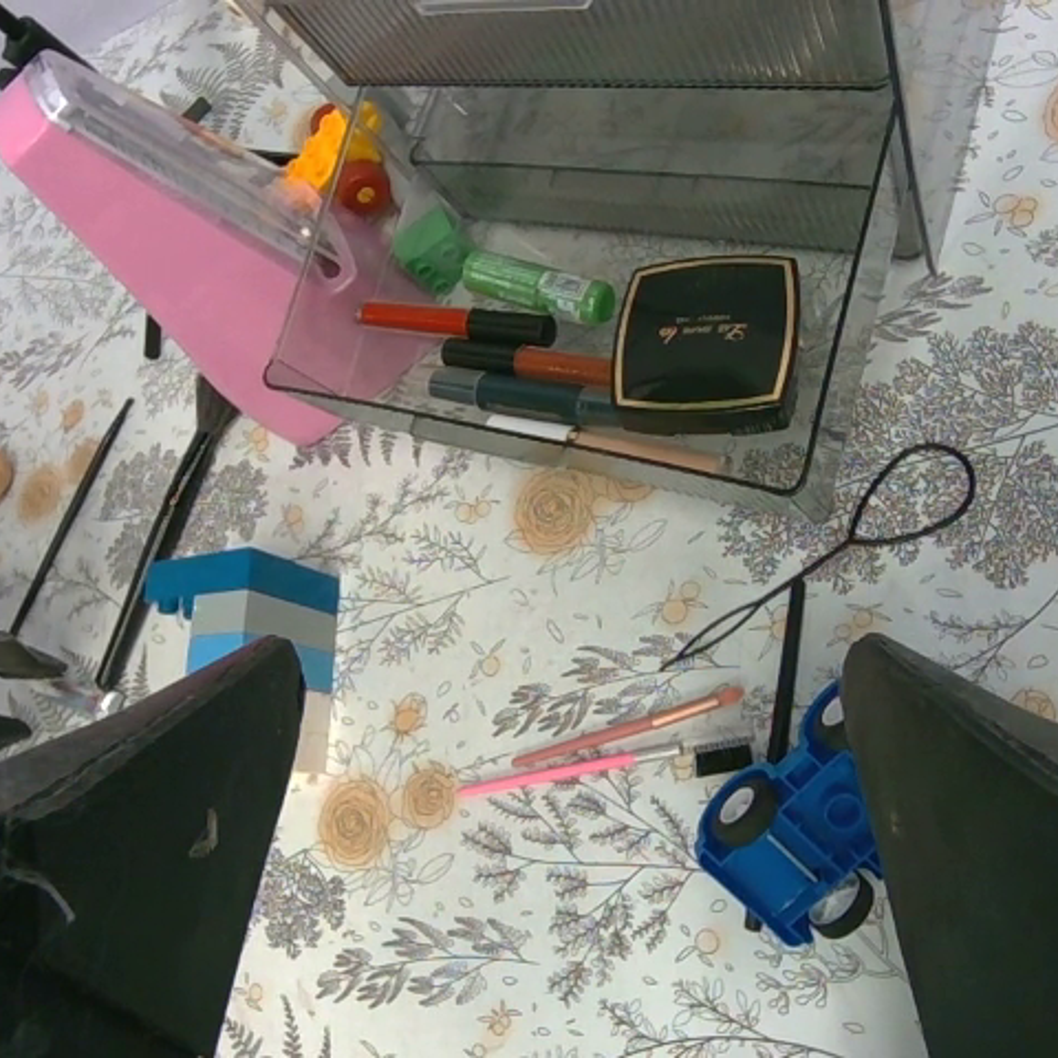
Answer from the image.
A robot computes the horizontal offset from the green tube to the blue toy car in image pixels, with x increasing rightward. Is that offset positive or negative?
Positive
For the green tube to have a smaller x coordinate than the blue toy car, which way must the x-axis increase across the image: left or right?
Right
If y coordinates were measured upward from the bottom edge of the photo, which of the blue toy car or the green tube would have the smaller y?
The blue toy car
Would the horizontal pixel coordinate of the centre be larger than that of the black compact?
No
